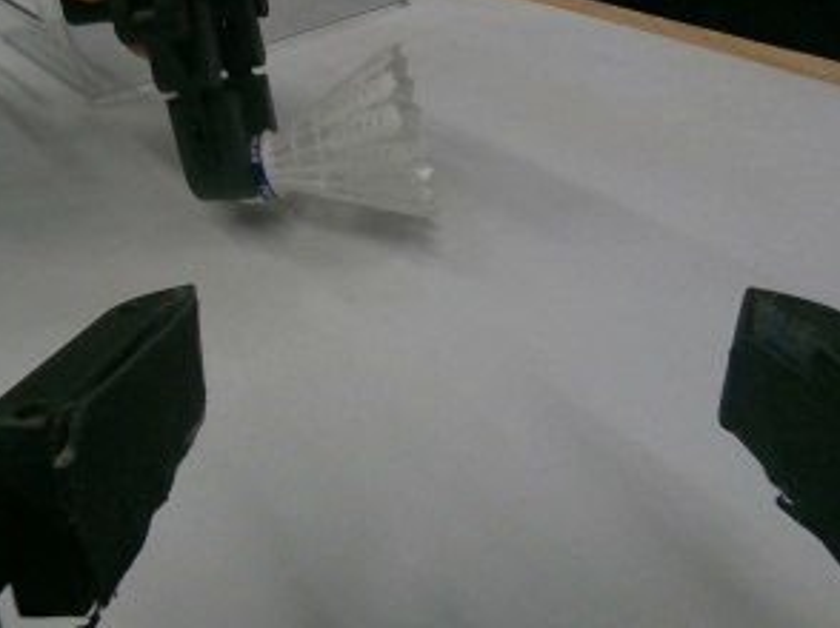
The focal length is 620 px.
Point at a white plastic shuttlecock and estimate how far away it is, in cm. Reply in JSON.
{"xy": [347, 155], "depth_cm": 22.4}
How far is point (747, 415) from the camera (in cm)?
8.6
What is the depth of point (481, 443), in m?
0.178
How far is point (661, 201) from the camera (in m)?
0.267
